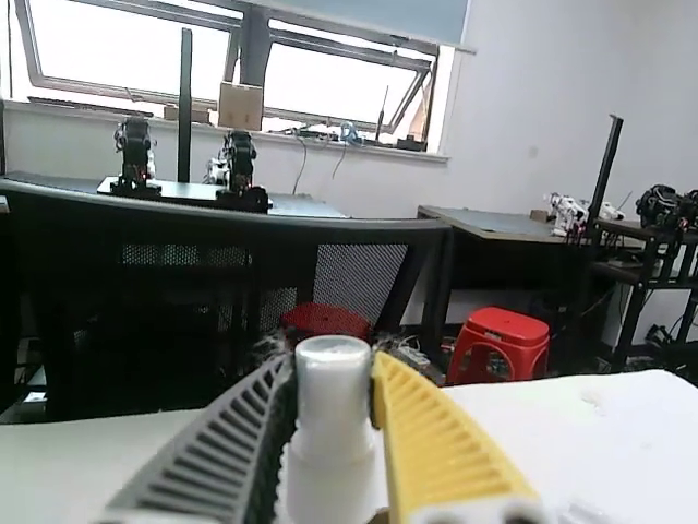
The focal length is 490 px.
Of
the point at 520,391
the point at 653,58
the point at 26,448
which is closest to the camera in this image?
the point at 26,448

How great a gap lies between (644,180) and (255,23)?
6.407 feet

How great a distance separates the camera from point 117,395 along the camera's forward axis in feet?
1.938

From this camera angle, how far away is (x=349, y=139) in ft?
6.539

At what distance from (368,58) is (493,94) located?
56.2 cm

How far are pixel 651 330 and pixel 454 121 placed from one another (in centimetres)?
134.0

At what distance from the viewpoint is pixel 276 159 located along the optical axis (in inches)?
74.40

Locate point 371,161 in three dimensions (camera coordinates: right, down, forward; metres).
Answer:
(0.124, -0.399, 2.014)

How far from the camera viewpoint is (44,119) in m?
1.607

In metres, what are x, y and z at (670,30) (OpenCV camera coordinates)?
(1.478, -1.026, 2.202)

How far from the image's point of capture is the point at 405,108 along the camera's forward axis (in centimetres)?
204.1

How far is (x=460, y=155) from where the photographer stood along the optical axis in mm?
2115

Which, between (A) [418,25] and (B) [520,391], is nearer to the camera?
(B) [520,391]

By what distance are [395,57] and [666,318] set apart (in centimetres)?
171.3

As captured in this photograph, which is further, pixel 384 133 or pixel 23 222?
pixel 384 133

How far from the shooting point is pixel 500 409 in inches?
20.03

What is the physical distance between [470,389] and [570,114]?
6.705 feet

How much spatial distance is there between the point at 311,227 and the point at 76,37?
5.048 feet

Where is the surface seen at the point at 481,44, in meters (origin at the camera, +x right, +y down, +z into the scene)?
(0.562, -0.859, 1.984)

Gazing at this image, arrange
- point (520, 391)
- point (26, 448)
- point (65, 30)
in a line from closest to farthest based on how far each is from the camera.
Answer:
point (26, 448) < point (520, 391) < point (65, 30)

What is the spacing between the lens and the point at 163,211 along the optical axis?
498 mm

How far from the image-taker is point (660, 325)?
2.291 metres

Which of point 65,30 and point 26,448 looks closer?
point 26,448
